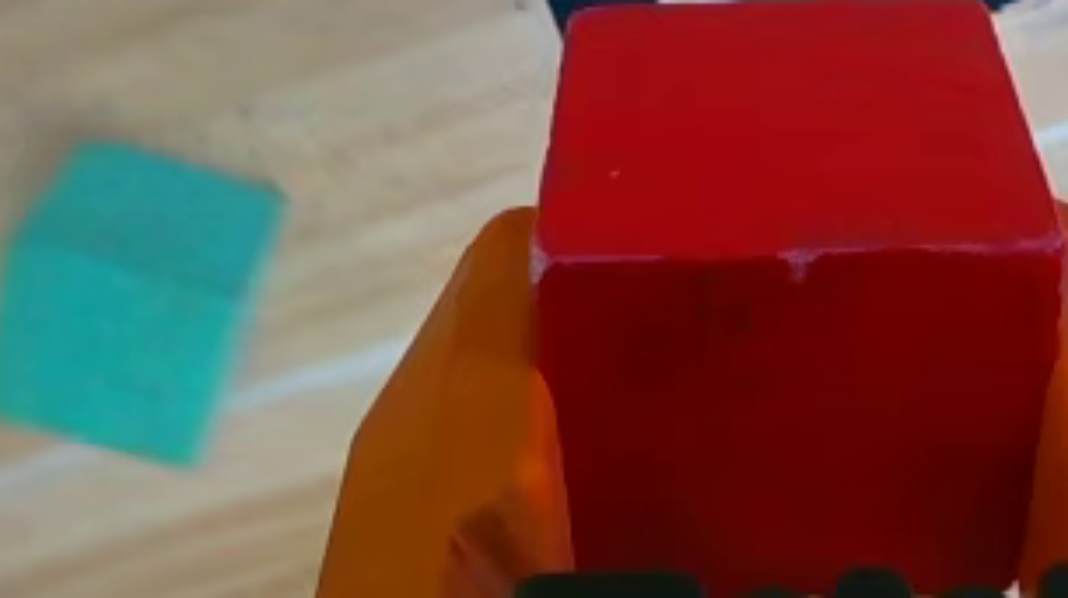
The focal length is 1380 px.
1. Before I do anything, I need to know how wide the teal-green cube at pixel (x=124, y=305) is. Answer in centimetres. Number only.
4.2
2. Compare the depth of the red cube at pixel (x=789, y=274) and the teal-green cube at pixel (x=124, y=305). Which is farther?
teal-green cube
